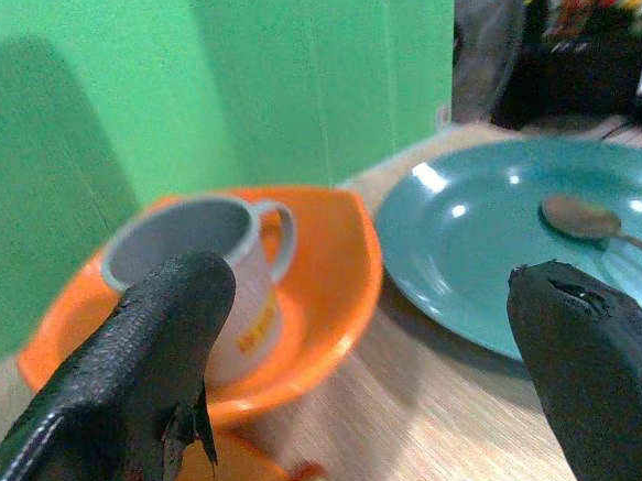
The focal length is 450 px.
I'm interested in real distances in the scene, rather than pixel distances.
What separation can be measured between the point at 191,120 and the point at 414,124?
0.23 metres

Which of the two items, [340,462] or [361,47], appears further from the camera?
[361,47]

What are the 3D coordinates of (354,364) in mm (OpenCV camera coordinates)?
(18, 70, 254)

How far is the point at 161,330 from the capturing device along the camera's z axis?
0.227ft

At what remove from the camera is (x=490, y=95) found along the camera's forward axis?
0.85 metres

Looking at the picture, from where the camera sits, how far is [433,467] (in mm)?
204

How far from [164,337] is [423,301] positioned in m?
0.20

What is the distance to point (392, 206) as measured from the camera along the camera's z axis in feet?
1.07

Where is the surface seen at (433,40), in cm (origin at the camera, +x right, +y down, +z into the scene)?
(10.6, -18.9, 42.2)

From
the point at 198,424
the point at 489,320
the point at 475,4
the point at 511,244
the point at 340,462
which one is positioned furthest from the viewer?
the point at 475,4

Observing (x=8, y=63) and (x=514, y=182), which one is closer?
(x=8, y=63)

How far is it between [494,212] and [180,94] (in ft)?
0.79

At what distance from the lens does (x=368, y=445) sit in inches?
8.53

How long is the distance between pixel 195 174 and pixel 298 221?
0.311 feet

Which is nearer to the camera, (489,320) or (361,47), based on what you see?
(489,320)

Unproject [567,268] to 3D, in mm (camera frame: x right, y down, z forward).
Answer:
(48, 5, 87)

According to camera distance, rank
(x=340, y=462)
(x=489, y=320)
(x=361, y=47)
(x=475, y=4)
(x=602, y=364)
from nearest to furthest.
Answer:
(x=602, y=364), (x=340, y=462), (x=489, y=320), (x=361, y=47), (x=475, y=4)

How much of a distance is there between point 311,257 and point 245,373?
8.3cm

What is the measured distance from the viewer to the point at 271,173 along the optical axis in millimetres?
379

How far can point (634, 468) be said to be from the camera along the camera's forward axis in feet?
0.20

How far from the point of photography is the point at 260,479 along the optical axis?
0.648 feet

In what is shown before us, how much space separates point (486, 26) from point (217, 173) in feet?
2.13

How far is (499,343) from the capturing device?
218 millimetres
